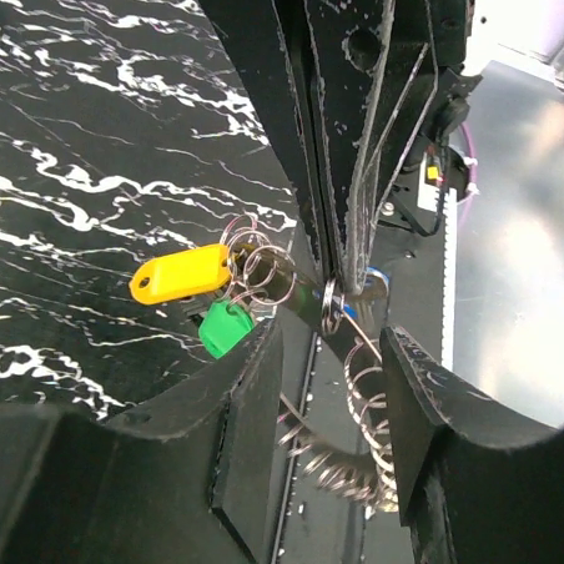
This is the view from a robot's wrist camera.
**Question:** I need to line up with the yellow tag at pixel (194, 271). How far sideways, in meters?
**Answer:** Something like 0.058 meters left.

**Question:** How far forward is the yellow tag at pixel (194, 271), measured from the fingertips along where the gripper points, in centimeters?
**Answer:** The yellow tag at pixel (194, 271): 4.5 centimeters.

